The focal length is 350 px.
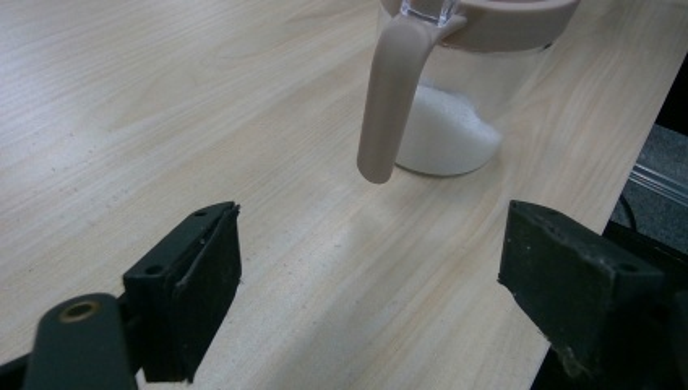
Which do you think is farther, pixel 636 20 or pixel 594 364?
pixel 636 20

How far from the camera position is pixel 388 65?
120mm

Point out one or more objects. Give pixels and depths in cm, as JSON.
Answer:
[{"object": "jar", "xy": [453, 104], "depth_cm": 15.9}, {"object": "beige clasp", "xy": [390, 98], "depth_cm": 12.7}]

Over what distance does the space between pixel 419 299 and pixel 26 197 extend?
19.4 centimetres

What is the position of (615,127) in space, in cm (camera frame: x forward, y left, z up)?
(22.8, -17.7, 4.4)

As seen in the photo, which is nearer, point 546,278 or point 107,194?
point 546,278

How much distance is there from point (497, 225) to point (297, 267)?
3.99 inches

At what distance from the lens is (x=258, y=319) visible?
143 millimetres

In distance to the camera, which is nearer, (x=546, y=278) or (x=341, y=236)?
(x=546, y=278)

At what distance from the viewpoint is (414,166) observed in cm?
19.0

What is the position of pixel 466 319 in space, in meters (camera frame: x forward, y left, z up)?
(0.148, -0.052, -0.052)

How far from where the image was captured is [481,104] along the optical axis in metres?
0.161

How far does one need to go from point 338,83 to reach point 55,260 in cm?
18.3

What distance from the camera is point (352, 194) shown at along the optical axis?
7.25 inches

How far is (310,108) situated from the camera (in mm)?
223

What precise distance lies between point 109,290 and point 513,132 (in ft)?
0.757

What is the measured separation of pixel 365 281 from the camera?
15.5 centimetres

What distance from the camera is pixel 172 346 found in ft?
0.213
